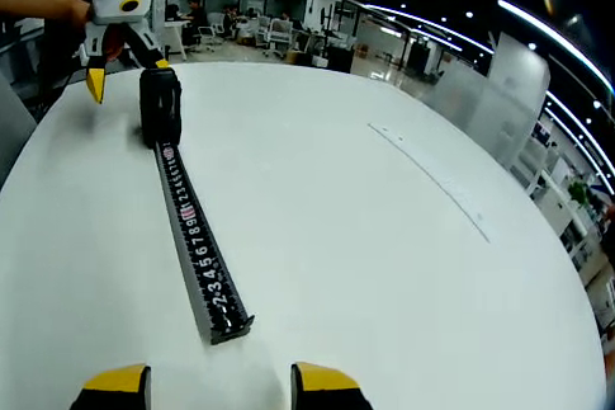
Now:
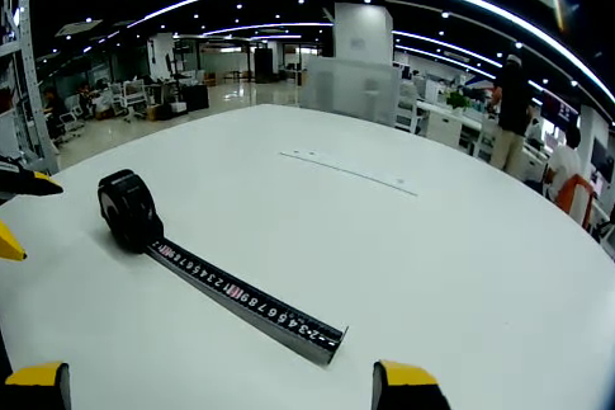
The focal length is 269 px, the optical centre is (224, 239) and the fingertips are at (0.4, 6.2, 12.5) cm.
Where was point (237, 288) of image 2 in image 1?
[192, 211]
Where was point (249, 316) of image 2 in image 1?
[179, 241]
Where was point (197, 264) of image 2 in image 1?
[180, 174]
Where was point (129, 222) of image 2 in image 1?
[152, 112]
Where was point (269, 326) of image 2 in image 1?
[186, 262]
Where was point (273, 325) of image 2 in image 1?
[189, 263]
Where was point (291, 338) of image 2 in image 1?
[194, 288]
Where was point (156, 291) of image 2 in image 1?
[132, 182]
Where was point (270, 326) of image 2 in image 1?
[187, 263]
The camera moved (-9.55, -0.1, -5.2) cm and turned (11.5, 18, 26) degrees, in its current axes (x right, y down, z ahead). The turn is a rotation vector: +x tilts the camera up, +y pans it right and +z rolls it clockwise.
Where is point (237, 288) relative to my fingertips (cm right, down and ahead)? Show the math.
In image 1: (192, 211)
Lens distortion: small
Corrected for the turn = (192, 211) rotated by (-11.5, -18, -26) degrees = (105, 303)
Disparity in x = 105 - 237 = -132 px
Pixels from centre = 105 - 224 = -119 px
Depth = (focal length * move right - pixels from centre * move ahead) / disparity = (269 * (-9.55) - (-119) * (-5.2)) / (-132) = (-2568.95 - 618.8) / (-132) = -3187.75 / (-132) = 24.1 cm
Right of the camera: about 1.3 cm
Down from the camera: about 4.5 cm
From the fingertips = (right, down, depth) - fingertips = (1.3, 4.5, 24.1) - (0.4, 6.2, 12.5) = (0.9, -1.7, 11.6) cm
If I closed now, would that point be between the fingertips? no
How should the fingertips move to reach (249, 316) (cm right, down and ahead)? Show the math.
In image 1: (179, 241)
Lens distortion: small
Corrected for the turn = (179, 241) rotated by (-11.5, -18, -26) degrees = (104, 341)
Disparity in x = 104 - 249 = -145 px
Pixels from centre = 104 - 224 = -120 px
Depth = (focal length * move right - pixels from centre * move ahead) / disparity = (269 * (-9.55) - (-120) * (-5.2)) / (-145) = (-2568.95 - 624) / (-145) = -3192.95 / (-145) = 22.0 cm
Right of the camera: about 2.1 cm
Down from the camera: about 6.5 cm
From the fingertips = (right, down, depth) - fingertips = (2.1, 6.5, 22.0) - (0.4, 6.2, 12.5) = (1.7, 0.3, 9.5) cm
If I closed now, would that point be between the fingertips? no
